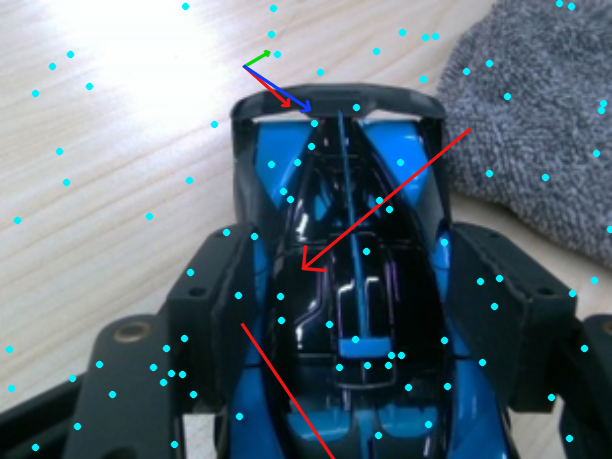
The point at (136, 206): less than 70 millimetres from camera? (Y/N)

N

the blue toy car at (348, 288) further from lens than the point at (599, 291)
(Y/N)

N

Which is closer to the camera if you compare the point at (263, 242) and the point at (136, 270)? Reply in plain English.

Out of the point at (263, 242) and the point at (136, 270), closest to the camera is the point at (263, 242).

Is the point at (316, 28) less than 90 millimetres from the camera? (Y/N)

N

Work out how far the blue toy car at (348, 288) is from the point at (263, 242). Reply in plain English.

The blue toy car at (348, 288) and the point at (263, 242) are 26 millimetres apart.

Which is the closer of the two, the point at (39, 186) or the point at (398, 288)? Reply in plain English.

In the depth comparison of the point at (39, 186) and the point at (398, 288), the closer one is the point at (398, 288).

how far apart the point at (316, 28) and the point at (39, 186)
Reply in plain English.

From the point at (316, 28) to the point at (39, 186) it is 149 millimetres.

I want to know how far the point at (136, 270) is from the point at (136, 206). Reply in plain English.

The point at (136, 270) and the point at (136, 206) sit about 27 millimetres from each other.

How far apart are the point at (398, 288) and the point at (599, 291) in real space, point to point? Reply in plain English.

The estimated distance from the point at (599, 291) to the point at (398, 288) is 96 millimetres.

